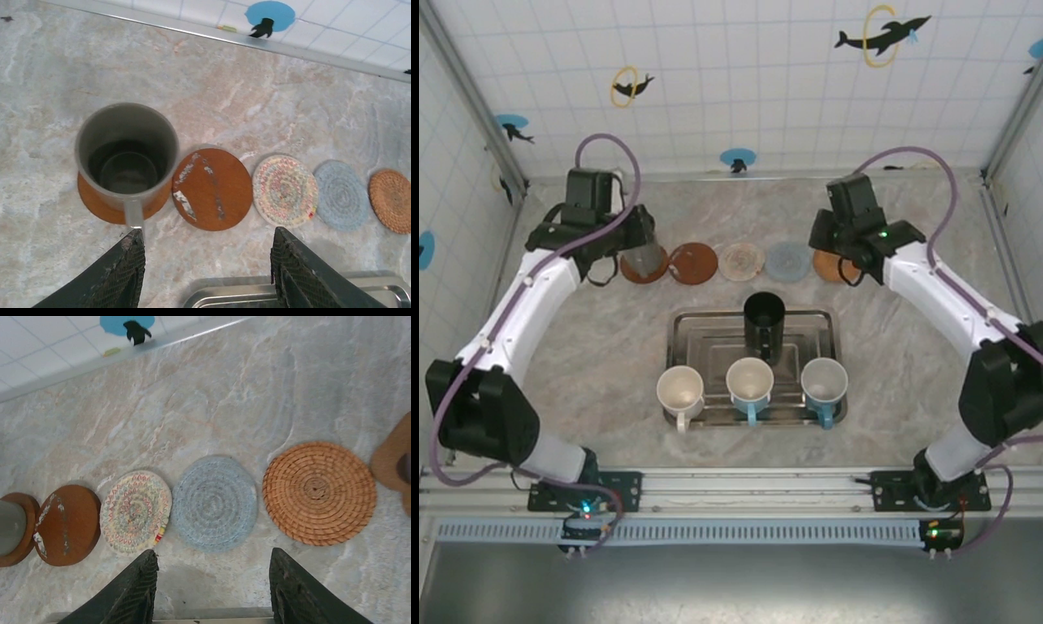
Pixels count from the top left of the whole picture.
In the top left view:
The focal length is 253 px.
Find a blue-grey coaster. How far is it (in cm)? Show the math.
Pixel: (341, 195)
Edges: (339, 161), (345, 231)
Size in the image = √((345 - 339)² + (231 - 161)²) = 70 px
Actual size ≈ 10.8 cm
Depth = focal length × actual size / size in the image = 253 × 10.8 / 70 = 39.0 cm
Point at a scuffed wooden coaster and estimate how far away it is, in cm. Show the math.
Pixel: (211, 189)
Edges: (212, 147), (212, 231)
Size in the image = 231 - 147 = 84 px
Actual size ≈ 10.9 cm
Depth = focal length × actual size / size in the image = 253 × 10.9 / 84 = 32.8 cm
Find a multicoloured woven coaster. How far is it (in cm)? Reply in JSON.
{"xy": [286, 190], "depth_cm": 36.2}
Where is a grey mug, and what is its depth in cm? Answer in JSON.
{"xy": [127, 154], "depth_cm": 30.3}
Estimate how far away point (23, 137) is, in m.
0.30
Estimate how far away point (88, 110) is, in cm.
32.7
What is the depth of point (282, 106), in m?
0.42
